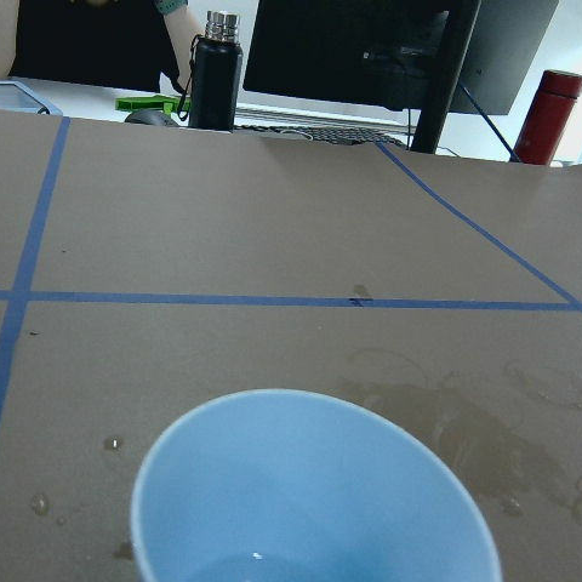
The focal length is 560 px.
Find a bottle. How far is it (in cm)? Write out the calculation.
Position in the image: (216, 72)
Edge pixels: (191, 70), (241, 72)
Size in the image = sqrt((241 - 191)**2 + (72 - 70)**2) = 50 px
Actual size ~ 7.4 cm
Depth = focal length * actual size / size in the image = 560 * 7.4 / 50 = 82.9 cm
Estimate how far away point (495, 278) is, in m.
0.450
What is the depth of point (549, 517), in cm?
24.2
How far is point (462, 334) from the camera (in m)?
0.365
